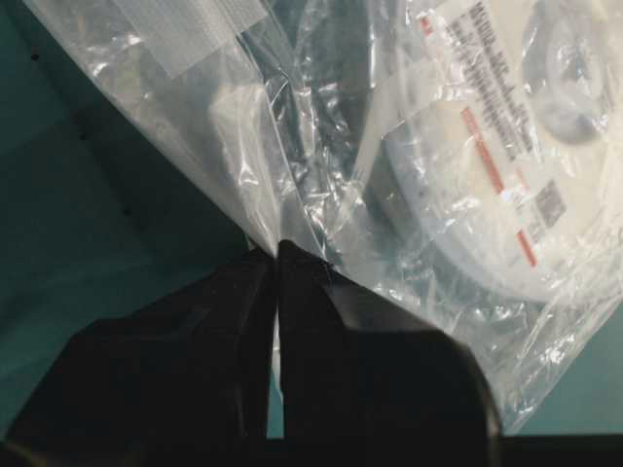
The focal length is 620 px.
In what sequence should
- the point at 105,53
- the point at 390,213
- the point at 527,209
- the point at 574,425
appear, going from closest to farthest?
the point at 105,53 < the point at 390,213 < the point at 527,209 < the point at 574,425

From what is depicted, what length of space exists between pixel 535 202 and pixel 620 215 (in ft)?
0.175

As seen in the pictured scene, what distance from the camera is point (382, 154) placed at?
185 millimetres

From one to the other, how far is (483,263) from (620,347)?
0.104m

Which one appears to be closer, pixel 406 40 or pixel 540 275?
pixel 406 40

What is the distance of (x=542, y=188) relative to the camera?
0.721 feet

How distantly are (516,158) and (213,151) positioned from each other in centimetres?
10.7

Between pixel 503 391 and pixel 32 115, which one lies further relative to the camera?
pixel 503 391

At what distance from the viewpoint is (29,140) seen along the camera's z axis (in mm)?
133

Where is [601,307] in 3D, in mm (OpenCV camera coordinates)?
(118, 31, 242)

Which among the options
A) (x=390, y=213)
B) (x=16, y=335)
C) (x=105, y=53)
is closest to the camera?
(x=16, y=335)

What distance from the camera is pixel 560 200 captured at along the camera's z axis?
8.90 inches

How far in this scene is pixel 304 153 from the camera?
6.89 inches

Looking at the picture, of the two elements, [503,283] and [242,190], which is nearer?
[242,190]

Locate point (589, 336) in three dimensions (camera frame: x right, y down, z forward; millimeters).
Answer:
(113, 41, 240)

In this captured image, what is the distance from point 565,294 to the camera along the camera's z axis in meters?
0.229

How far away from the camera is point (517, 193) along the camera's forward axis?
0.693 feet

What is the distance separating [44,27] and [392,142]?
0.100m

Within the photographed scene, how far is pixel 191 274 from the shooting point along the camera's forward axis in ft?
0.507

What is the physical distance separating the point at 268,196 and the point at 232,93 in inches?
1.14

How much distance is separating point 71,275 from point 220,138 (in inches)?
2.06

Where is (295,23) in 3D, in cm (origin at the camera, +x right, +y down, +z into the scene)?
(-0.1, -5.8, 17.5)

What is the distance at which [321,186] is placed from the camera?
17.7 cm
